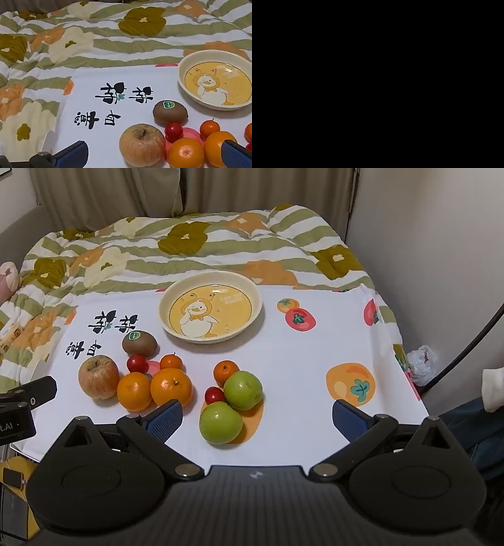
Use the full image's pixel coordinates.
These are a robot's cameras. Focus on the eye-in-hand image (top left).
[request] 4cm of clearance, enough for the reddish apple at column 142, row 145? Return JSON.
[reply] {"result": false}
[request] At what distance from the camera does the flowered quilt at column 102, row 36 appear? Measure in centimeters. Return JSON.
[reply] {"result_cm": 98.6}
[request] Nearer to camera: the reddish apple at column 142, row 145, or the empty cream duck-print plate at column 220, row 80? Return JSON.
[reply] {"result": "reddish apple"}
